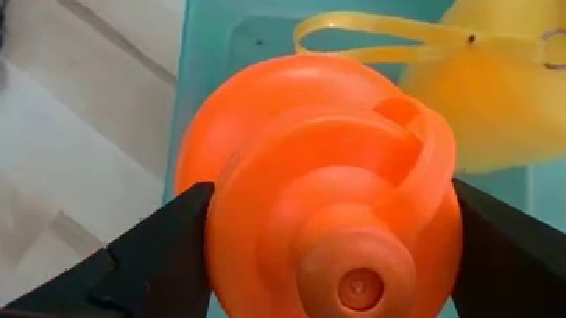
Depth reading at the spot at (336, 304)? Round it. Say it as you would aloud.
three inches
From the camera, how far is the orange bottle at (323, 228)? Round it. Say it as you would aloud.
three inches
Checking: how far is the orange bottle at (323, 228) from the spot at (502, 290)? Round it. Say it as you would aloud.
one inch
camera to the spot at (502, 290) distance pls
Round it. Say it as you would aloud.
three inches
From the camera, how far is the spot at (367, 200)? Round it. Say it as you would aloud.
three inches
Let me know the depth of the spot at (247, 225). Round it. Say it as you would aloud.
four inches
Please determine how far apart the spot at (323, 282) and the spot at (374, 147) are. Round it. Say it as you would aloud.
one inch
